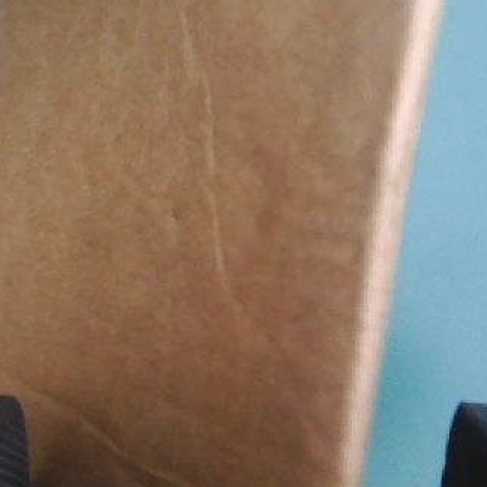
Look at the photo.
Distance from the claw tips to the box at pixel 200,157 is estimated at 5.0 cm.
